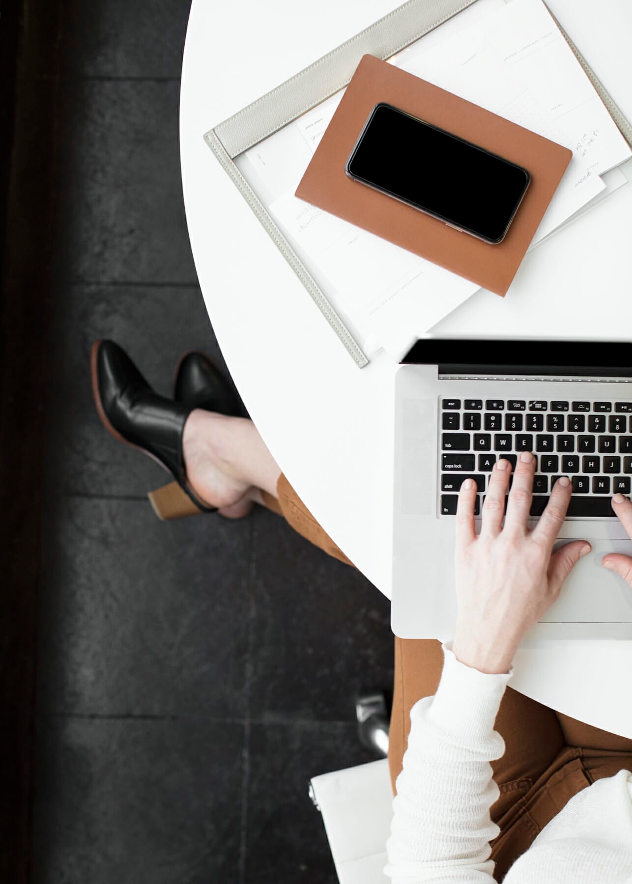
Query: Please tell me how long the black smartphone is. In m, please. Reply in plain English.
Result: I'd put the black smartphone at 0.145 m.
Query: How long is it, the brown leather notebook (m)? Reply in plain English.
Result: I'd put the brown leather notebook at 0.197 m.
Query: Would a ruler show the brown leather notebook as wider than 0.2 m?
Result: Nope.
Query: depth check: the black smartphone vs the black leather ankle boot at (144, 422), which is farther
Reply in plain English.
Result: It's the black leather ankle boot.
Query: To pick up the black smartphone, how wide is it across (m)? Reply in plain English.
Result: About 0.068 m.
